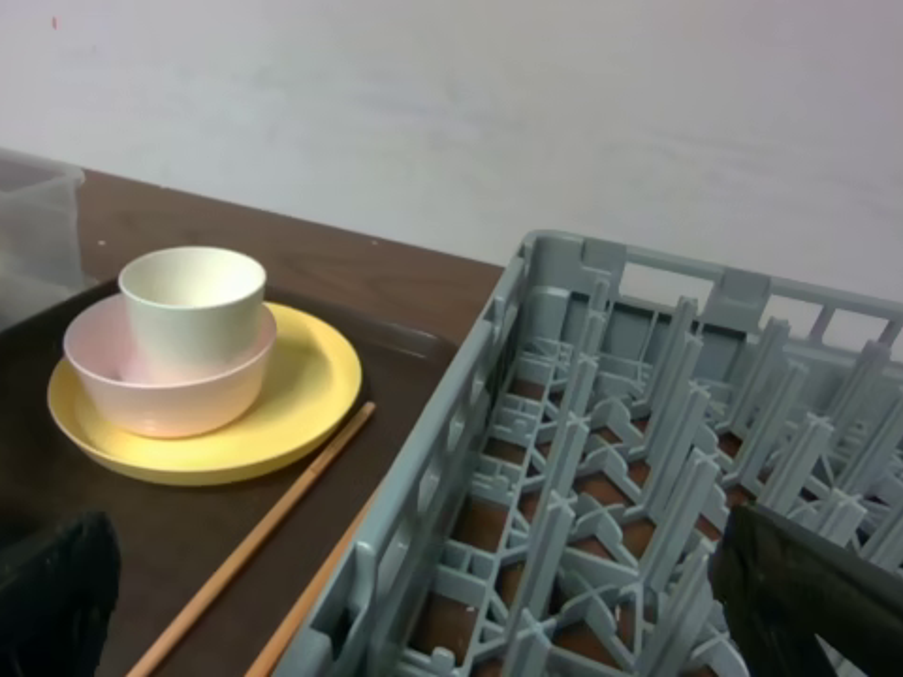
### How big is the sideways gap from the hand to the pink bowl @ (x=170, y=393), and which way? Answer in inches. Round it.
5 in to the left.

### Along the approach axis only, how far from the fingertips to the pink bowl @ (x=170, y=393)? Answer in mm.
Approximately 205 mm.

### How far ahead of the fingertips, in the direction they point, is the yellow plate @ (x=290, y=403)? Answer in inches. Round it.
Approximately 10 in.

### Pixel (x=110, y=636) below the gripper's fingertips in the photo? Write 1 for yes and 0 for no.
1.

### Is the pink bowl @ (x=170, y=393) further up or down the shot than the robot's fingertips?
Up.

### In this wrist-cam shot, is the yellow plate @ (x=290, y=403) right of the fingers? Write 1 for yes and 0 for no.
0

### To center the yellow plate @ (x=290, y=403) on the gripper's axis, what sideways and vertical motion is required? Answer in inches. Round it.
3 in to the left, 5 in down.

